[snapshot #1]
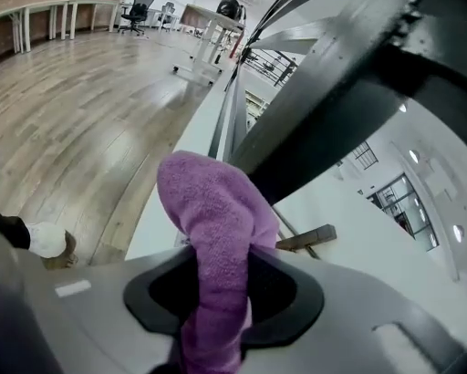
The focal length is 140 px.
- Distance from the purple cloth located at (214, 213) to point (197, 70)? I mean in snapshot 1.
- That's roughly 189.9 cm.
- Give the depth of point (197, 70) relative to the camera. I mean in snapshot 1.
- Maybe 128.7 cm.
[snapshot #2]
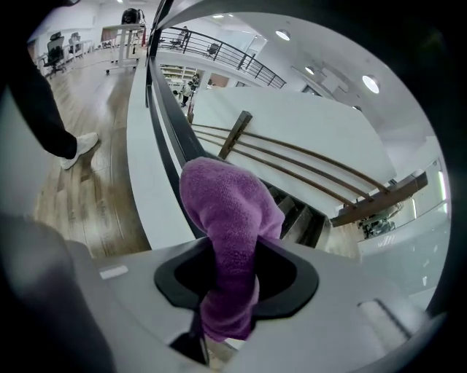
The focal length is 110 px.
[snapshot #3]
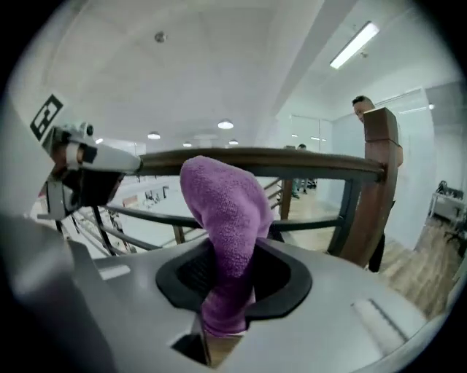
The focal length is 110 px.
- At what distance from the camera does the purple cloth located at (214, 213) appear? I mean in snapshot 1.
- The depth is 7.7 cm.
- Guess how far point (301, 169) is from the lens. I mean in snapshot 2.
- Point (301, 169) sits about 130.5 cm away.
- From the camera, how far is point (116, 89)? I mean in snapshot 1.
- Close to 66.2 cm.
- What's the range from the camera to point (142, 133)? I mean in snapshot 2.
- It's 46.8 cm away.
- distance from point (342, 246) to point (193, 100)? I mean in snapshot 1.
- ~195.6 cm
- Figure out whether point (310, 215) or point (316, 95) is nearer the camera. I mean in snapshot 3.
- Pretty sure it's point (310, 215).
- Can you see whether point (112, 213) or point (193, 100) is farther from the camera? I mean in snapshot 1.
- Point (193, 100) is deeper.
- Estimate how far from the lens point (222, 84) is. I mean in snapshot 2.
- Around 629.9 cm.
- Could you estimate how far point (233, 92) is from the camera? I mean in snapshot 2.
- Approximately 174.7 cm.
